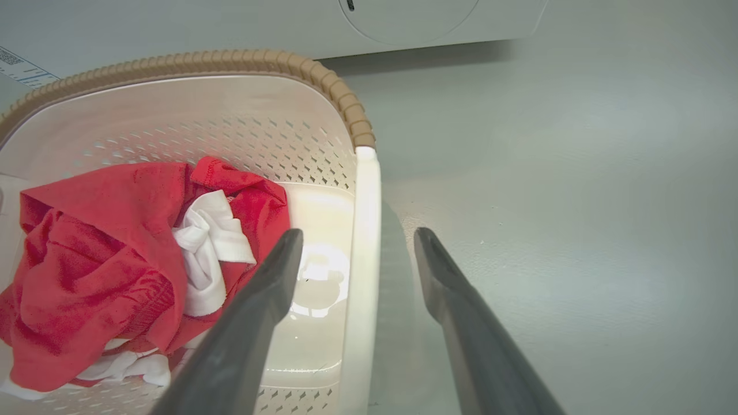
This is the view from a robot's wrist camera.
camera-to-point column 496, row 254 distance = 0.244 m.
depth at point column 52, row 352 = 0.162 m.
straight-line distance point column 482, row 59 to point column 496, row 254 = 0.198 m.
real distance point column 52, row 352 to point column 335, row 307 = 0.185 m.
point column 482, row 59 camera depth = 0.285 m.
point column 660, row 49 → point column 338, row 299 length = 0.381 m.
